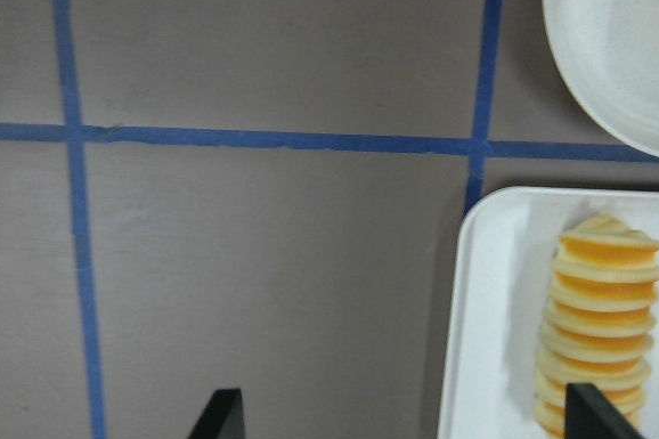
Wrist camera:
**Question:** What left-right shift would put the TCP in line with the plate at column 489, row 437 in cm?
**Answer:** Right 7.4cm.

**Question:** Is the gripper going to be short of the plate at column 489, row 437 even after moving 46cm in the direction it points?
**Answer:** No.

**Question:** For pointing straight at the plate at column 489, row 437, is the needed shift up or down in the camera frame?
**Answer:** Down.

